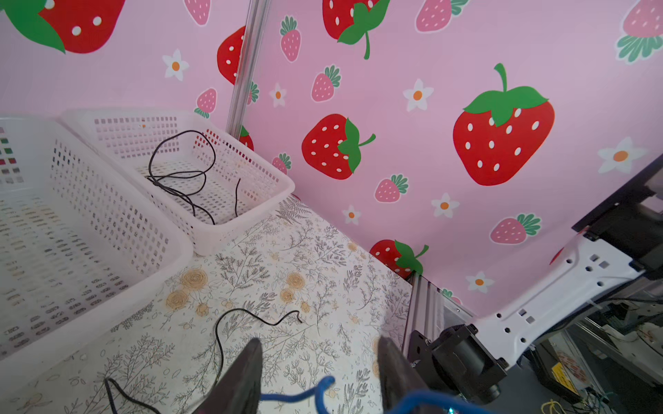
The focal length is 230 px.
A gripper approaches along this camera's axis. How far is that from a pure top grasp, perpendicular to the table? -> About 62°
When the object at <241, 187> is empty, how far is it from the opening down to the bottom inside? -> About 99 mm
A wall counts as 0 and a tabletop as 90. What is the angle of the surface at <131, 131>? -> About 13°
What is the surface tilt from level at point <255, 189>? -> About 77°
